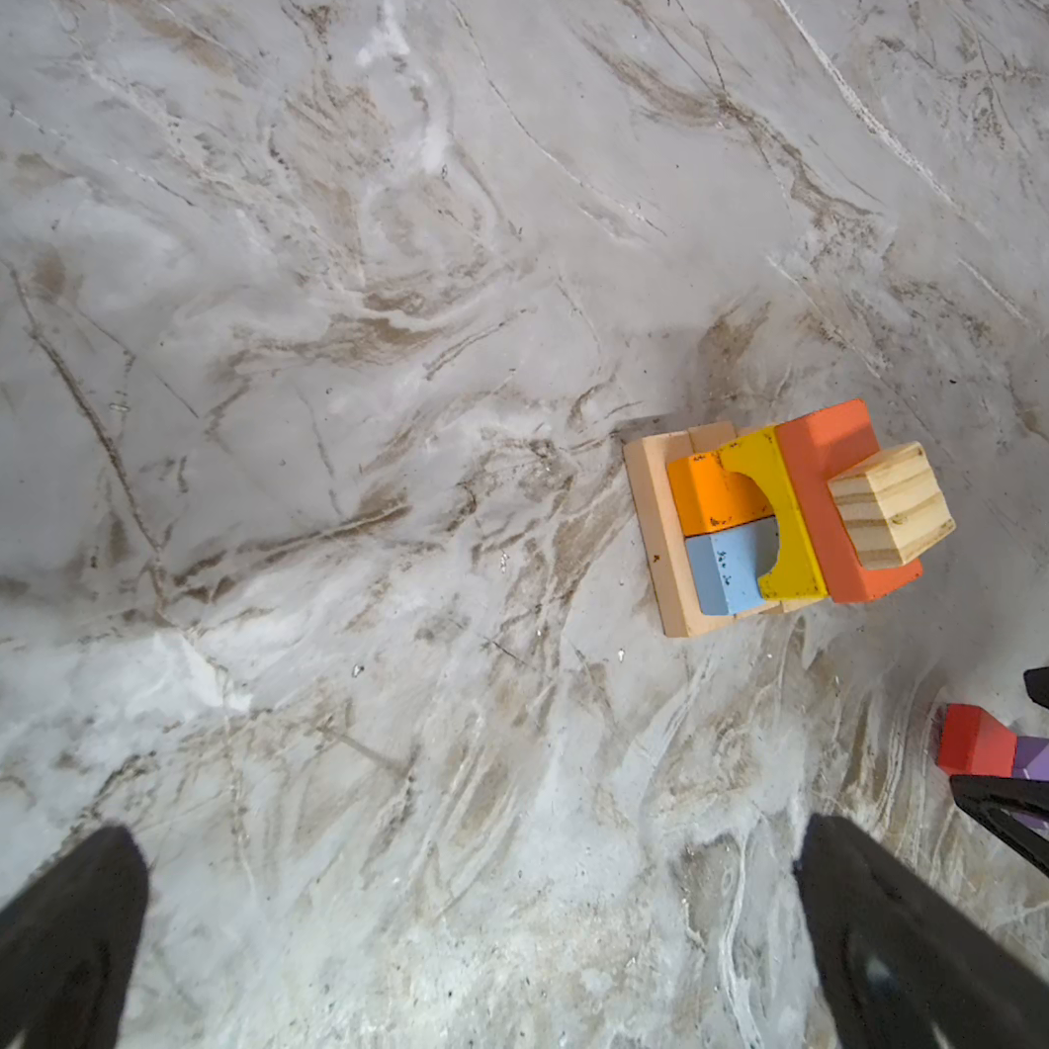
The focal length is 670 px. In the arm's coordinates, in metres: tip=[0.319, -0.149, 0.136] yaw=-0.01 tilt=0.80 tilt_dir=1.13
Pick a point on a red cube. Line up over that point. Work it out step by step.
Red cube: pixel (978, 745)
Spot straight below the gripper: (311, 760)
Gap right in the picture ≈ 0.301 m
Gap up in the picture ≈ -0.010 m, after correcting for the viewing angle (in raw pixels, the point is above the landing spot)
Picture right, in the arm's axes = (cos(yaw), sin(yaw)) = (cos(-0.01), sin(-0.01)) = (1.000, -0.010)
Picture up, in the arm's axes = (-sin(yaw), cos(yaw)) = (0.010, 1.000)
Move = gap right · picture right + gap up · picture up = 0.301 · (1.000, -0.010) + (-0.010) · (0.010, 1.000) = (0.301, -0.013) m
Goal = tip + move = (0.319, -0.149) + (0.301, -0.013) = (0.620, -0.162) m
Distance to move = √(0.301² + (-0.013)²) = 0.301 m
Already lined up (within 0.02 m)? 0.301 ≥ 0.02, so no
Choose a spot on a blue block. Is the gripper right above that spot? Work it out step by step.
Blue block: pixel (735, 557)
Spot straight below the gripper: (311, 760)
Gap right in the picture ≈ 0.147 m
Gap up in the picture ≈ 0.061 m
Picture right, in the arm's axes = (cos(yaw), sin(yaw)) = (cos(-0.01), sin(-0.01)) = (1.000, -0.010)
Picture up, in the arm's axes = (-sin(yaw), cos(yaw)) = (0.010, 1.000)
Move = gap right · picture right + gap up · picture up = 0.147 · (1.000, -0.010) + 0.061 · (0.010, 1.000) = (0.148, 0.060) m
Goal = tip + move = (0.319, -0.149) + (0.148, 0.060) = (0.467, -0.089) m
Distance to move = √(0.148² + 0.060²) = 0.160 m
Lined up (within 0.02 m)? 0.160 ≥ 0.02, so no
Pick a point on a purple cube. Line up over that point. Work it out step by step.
Purple cube: pixel (1037, 749)
Spot straight below the gripper: (311, 760)
Gap right in the picture ≈ 0.349 m
Gap up in the picture ≈ -0.015 m
Picture right, in the arm's axes = (cos(yaw), sin(yaw)) = (cos(-0.01), sin(-0.01)) = (1.000, -0.010)
Picture up, in the arm's axes = (-sin(yaw), cos(yaw)) = (0.010, 1.000)
Move = gap right · picture right + gap up · picture up = 0.349 · (1.000, -0.010) + (-0.015) · (0.010, 1.000) = (0.349, -0.018) m
Goal = tip + move = (0.319, -0.149) + (0.349, -0.018) = (0.668, -0.167) m
Distance to move = √(0.349² + (-0.018)²) = 0.349 m
Already lined up (within 0.02 m)? 0.349 ≥ 0.02, so no
